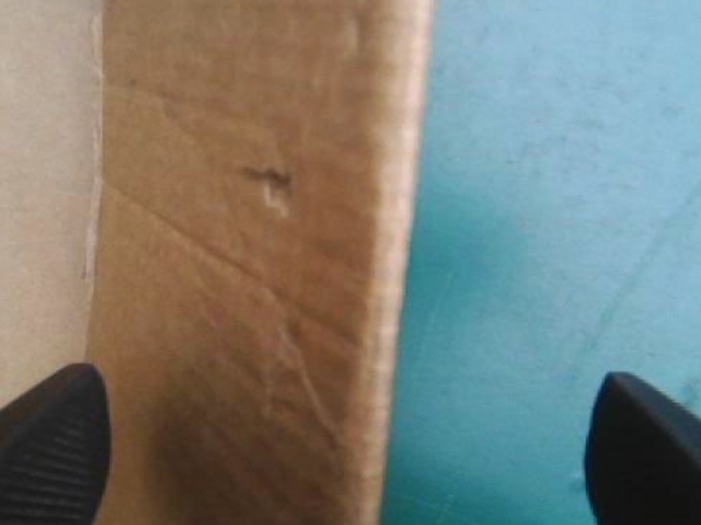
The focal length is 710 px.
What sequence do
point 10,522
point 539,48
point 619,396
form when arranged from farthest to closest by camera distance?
point 539,48
point 619,396
point 10,522

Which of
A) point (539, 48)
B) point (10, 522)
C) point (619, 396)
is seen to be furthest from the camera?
point (539, 48)

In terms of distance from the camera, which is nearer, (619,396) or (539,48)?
(619,396)

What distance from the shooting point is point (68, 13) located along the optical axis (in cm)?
16.7

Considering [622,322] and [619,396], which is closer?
[619,396]

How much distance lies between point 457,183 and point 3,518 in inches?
4.91

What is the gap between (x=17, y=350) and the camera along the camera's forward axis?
0.19 meters

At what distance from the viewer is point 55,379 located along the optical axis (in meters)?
0.11

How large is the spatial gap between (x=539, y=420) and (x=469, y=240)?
53 mm

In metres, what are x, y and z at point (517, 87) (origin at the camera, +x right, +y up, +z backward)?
(0.041, 0.043, -0.174)

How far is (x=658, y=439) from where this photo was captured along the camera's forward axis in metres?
0.10

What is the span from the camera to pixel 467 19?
170 millimetres

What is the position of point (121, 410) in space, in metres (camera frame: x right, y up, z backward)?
(-0.049, -0.032, -0.154)

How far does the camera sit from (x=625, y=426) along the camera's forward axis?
0.358 feet

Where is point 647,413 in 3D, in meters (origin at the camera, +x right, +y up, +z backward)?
(0.042, -0.021, -0.103)

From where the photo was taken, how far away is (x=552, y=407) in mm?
193

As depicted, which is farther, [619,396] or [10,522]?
[619,396]

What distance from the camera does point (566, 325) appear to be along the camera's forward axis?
0.19 meters

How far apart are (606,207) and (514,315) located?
3.6cm

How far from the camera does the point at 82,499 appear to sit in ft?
0.37

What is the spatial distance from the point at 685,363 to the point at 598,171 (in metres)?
0.06

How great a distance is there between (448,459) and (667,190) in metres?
0.09

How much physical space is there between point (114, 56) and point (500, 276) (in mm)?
107
